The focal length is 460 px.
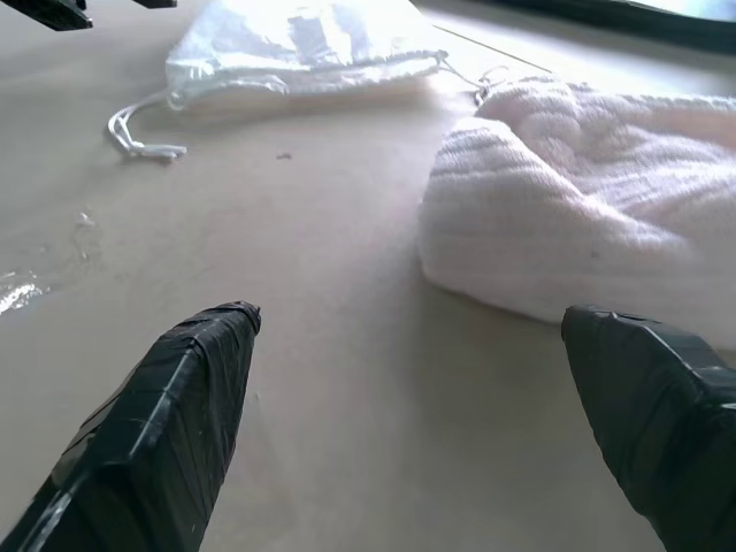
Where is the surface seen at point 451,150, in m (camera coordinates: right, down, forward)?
(0.037, -0.053, 0.192)

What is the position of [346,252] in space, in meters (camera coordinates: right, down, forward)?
(-0.007, -0.011, 0.209)

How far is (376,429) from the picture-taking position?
0.148 m

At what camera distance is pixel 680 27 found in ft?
1.145

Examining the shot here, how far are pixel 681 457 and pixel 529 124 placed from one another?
0.172m

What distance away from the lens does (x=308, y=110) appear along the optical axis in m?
0.307

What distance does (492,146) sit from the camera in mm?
180

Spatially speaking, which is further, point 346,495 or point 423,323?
point 423,323

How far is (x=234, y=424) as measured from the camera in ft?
0.279

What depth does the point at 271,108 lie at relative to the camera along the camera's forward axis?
31.1 cm

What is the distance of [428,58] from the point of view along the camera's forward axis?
31.2cm

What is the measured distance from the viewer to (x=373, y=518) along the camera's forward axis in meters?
0.129

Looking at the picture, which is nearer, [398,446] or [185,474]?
[185,474]

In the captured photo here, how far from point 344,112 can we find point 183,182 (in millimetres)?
116

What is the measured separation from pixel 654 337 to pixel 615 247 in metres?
0.075

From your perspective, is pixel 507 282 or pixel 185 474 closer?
pixel 185 474

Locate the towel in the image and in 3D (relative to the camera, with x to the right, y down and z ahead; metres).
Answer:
(597, 220), at (0.075, -0.018, 0.143)

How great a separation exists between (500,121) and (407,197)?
5.8 cm
